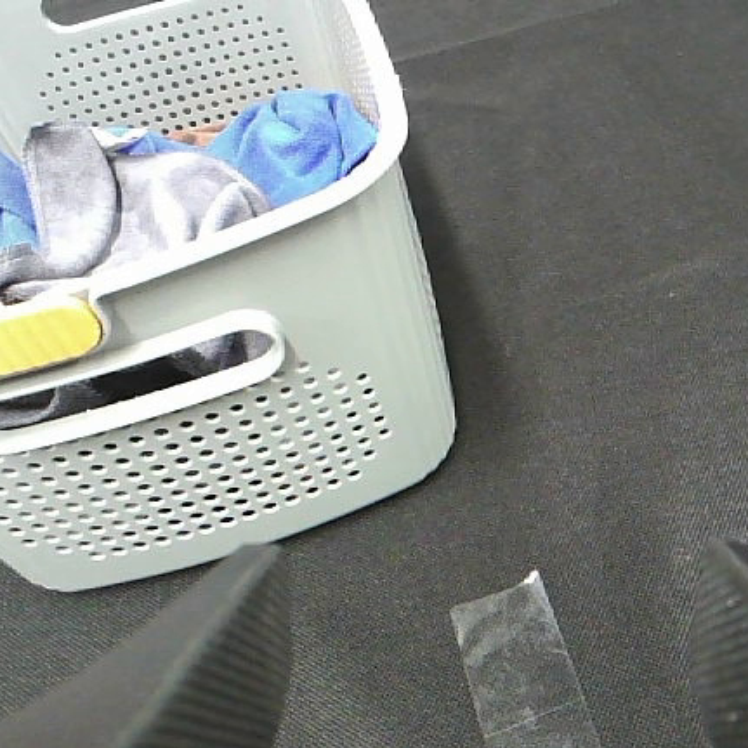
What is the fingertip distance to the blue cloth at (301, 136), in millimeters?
440

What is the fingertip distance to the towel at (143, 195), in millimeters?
448

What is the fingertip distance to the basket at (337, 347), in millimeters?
238

